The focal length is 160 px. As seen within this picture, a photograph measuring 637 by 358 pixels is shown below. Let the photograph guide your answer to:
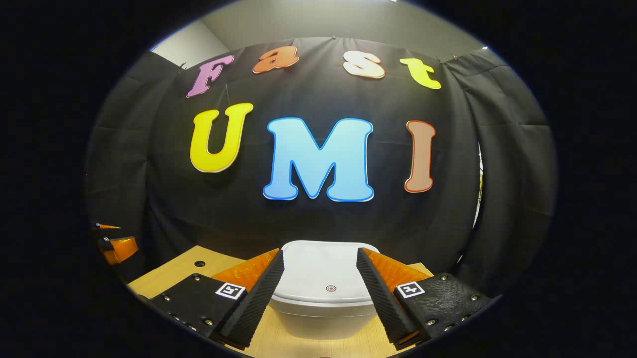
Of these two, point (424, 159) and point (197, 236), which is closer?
point (424, 159)

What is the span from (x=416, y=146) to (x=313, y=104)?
39.9 cm

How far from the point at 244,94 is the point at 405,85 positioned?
659 millimetres

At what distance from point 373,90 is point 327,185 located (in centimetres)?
44.0

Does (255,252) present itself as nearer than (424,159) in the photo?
No

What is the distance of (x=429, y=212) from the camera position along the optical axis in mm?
513

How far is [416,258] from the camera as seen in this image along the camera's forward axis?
0.55m

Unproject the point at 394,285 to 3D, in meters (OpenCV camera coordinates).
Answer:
(0.049, 0.075, 0.074)

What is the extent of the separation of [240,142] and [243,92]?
25.9cm

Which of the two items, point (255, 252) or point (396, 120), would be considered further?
point (255, 252)

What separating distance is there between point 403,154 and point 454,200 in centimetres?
33.0

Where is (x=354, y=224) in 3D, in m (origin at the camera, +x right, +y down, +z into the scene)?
(0.117, 0.157, 0.508)

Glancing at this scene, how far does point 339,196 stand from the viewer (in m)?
0.48

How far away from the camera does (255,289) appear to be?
0.235 feet

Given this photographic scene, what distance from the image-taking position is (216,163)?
18.71 inches

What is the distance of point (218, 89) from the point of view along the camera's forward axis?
0.48m

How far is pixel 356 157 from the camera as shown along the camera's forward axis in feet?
1.55

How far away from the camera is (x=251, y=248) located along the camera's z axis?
534 mm

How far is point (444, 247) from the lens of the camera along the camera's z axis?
0.48m

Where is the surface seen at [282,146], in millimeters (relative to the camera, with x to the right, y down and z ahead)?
(-118, -131, 477)

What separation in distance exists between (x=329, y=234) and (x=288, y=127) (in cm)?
42.7
